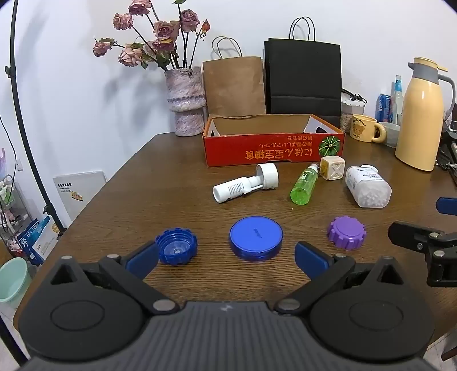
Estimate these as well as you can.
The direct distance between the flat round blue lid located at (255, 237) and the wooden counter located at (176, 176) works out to 26.1 centimeters.
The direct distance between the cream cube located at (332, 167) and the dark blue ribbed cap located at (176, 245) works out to 31.7 centimeters.
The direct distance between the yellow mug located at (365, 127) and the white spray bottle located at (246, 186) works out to 52.5 centimeters.
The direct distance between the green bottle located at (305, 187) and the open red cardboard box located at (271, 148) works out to 16.3 centimeters.
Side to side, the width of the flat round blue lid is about 6.5 centimeters.
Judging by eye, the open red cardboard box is 45.5 centimeters from the camera.
